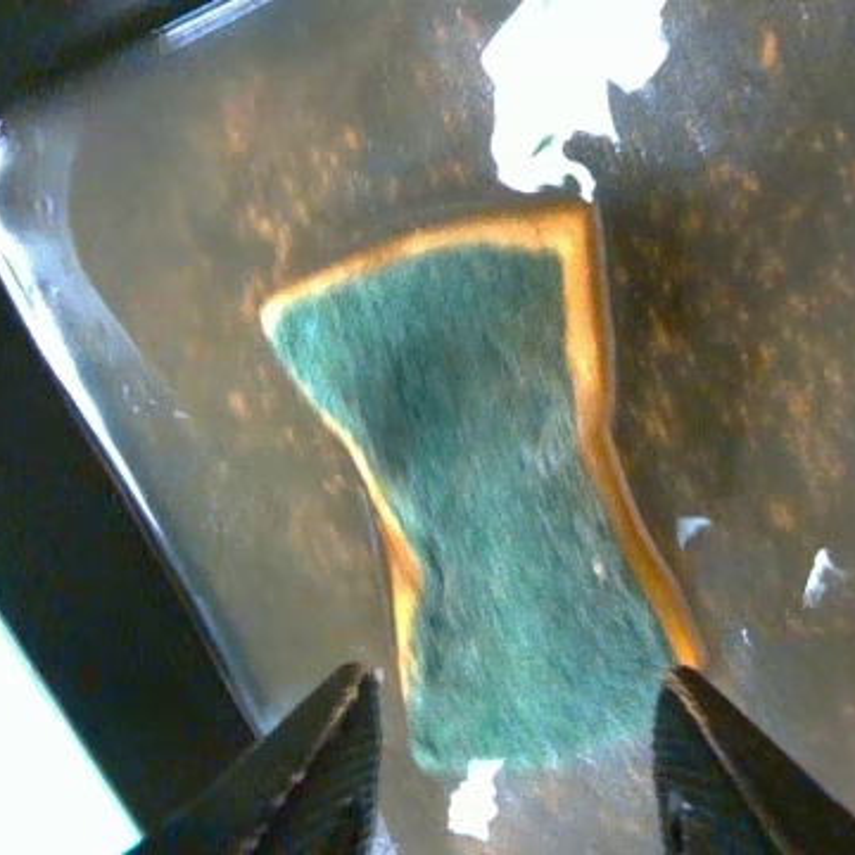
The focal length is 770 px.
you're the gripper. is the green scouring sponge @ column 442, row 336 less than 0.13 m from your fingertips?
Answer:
Yes
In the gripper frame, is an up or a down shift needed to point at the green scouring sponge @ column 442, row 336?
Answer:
Up
